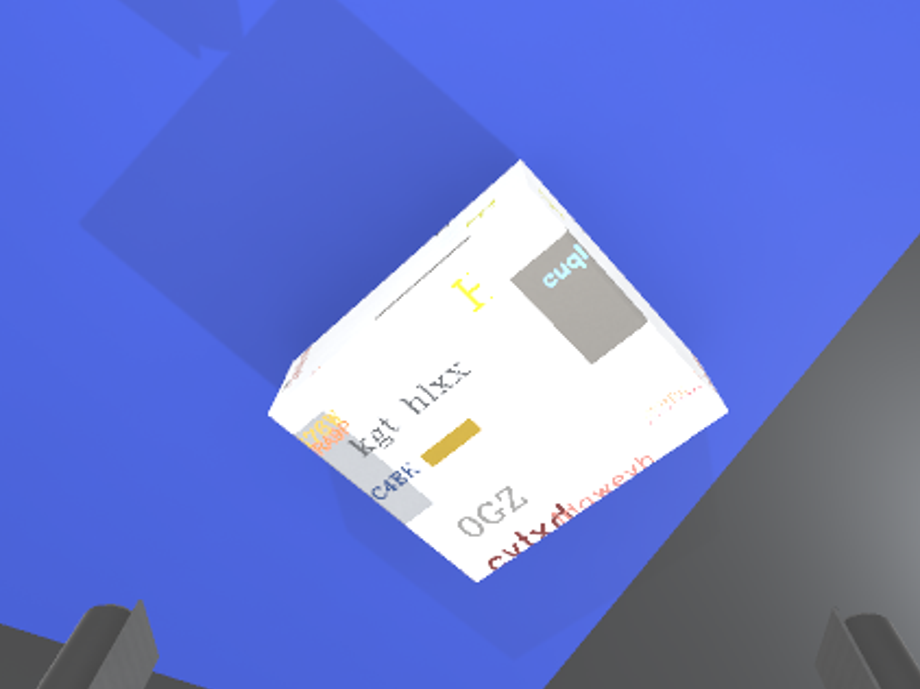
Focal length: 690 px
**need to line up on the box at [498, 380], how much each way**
0.2 cm to the right, then 2.5 cm up

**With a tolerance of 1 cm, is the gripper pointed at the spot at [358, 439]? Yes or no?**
No

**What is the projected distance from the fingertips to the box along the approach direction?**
About 3.7 cm

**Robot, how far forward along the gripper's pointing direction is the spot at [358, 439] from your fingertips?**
About 3.6 cm

